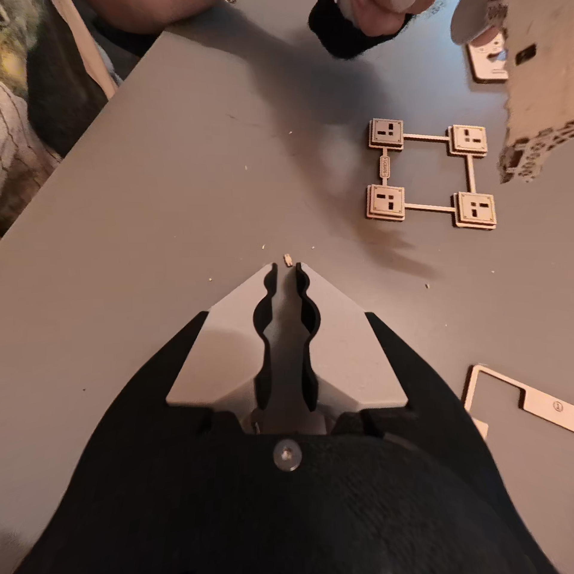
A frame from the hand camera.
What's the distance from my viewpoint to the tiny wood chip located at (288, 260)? 156mm
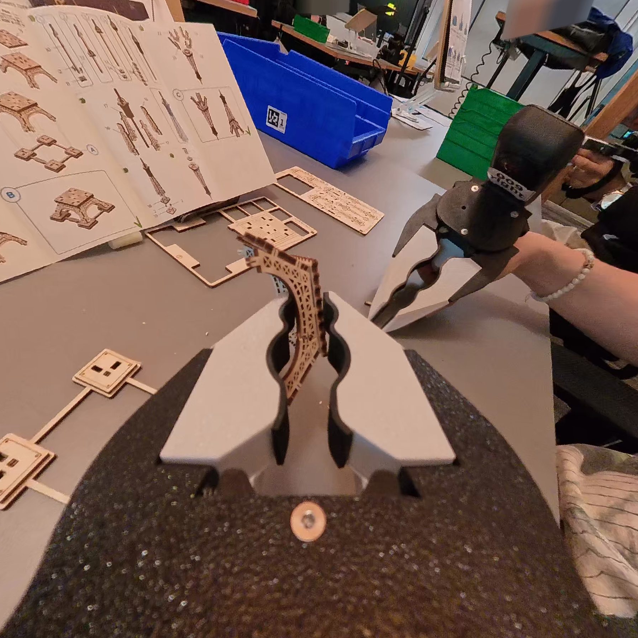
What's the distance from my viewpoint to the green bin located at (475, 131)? 780mm
